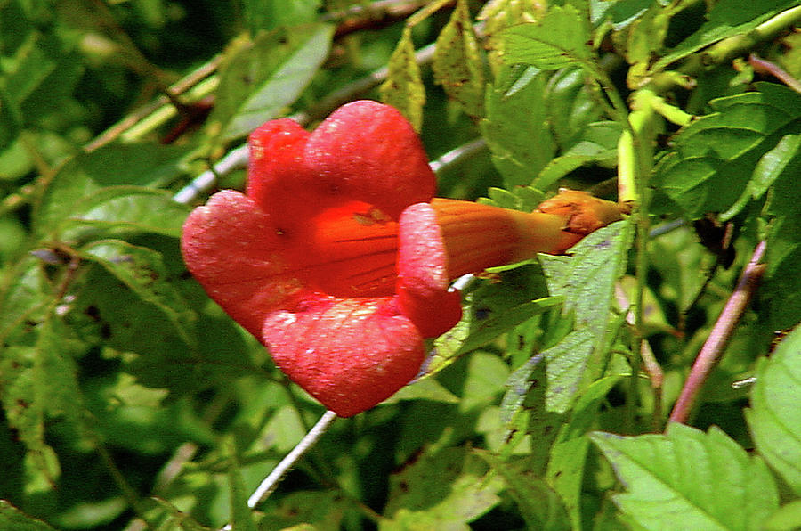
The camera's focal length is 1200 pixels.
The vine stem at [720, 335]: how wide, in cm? 0.3 cm
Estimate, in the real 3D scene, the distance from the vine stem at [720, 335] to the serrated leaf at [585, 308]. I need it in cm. 3.1 cm
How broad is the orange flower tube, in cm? 4.8 cm
